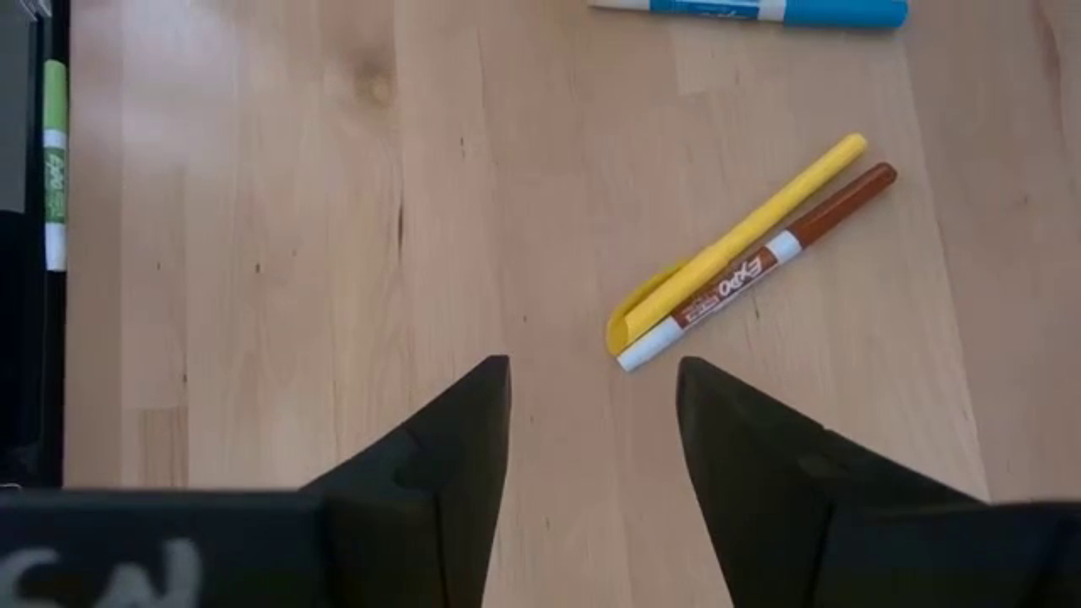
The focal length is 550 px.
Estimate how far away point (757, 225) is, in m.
0.233
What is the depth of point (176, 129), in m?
0.325
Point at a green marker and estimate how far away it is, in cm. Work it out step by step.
Location: (54, 142)
Opposite edges: (54, 61), (54, 271)
Span in pixels = 271 - 61 = 210 px
True span ~ 13.7 cm
Distance = focal length * true span / span in pixels = 550 * 13.7 / 210 = 35.9 cm
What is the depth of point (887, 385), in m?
0.220
